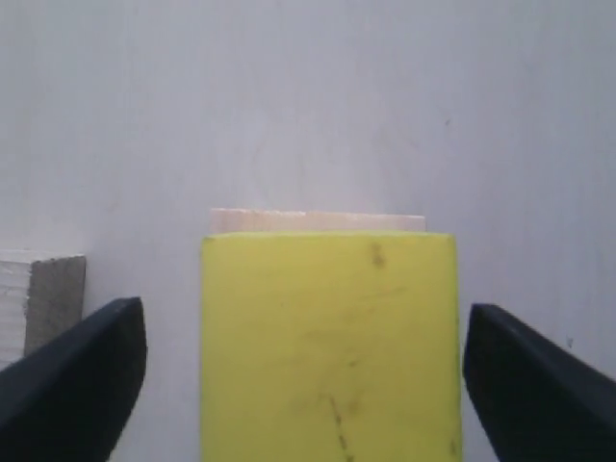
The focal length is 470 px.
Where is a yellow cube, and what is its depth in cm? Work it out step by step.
Pixel: (327, 347)
Opposite edges: (201, 345), (458, 345)
Span in pixels = 458 - 201 = 257 px
Actual span: about 5.8 cm
Distance = focal length * actual span / span in pixels = 470 * 5.8 / 257 = 10.6 cm
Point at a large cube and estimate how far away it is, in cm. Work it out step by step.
Pixel: (318, 219)
Opposite edges: (211, 221), (425, 221)
Span in pixels = 425 - 211 = 214 px
Actual span: about 7.8 cm
Distance = focal length * actual span / span in pixels = 470 * 7.8 / 214 = 17.1 cm
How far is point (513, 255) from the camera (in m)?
0.247
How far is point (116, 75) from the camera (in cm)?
24.8
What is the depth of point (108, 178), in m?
0.247
